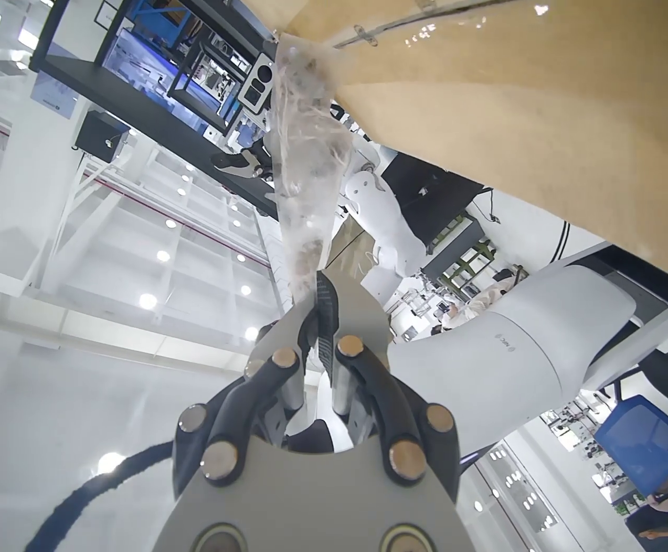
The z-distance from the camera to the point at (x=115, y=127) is 260 cm.
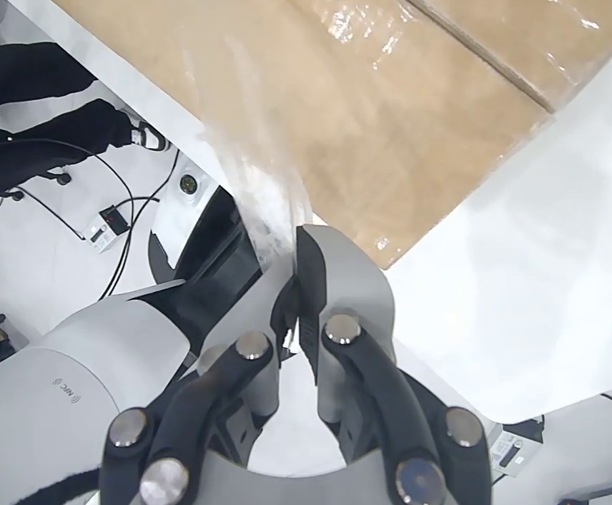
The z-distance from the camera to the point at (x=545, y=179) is 30 cm.
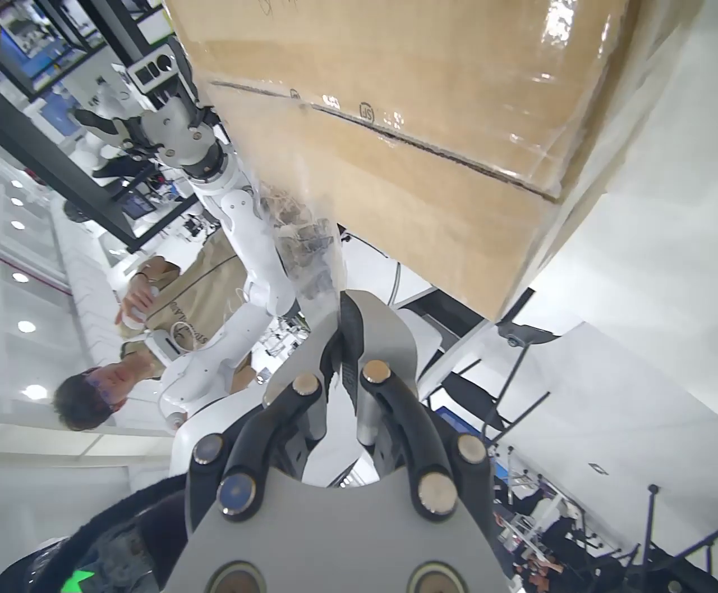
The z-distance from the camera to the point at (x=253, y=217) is 48 cm.
